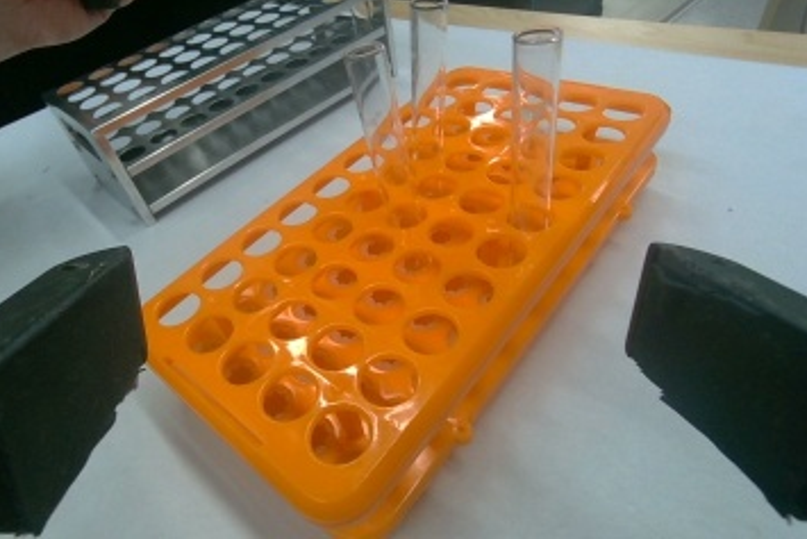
What is the longest dimension of the test tube at [535, 42]?
About 7 centimetres

